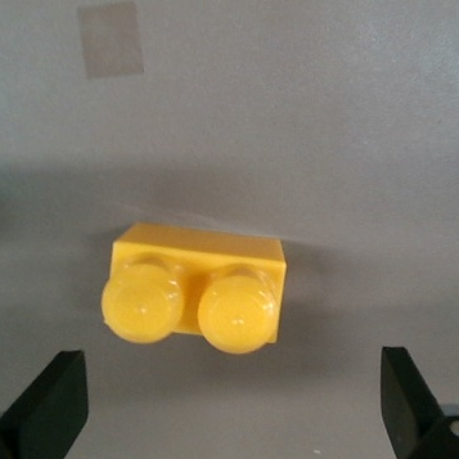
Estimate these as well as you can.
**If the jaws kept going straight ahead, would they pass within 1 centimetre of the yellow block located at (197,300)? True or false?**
False.

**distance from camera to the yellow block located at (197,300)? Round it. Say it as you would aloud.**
Eighteen centimetres.

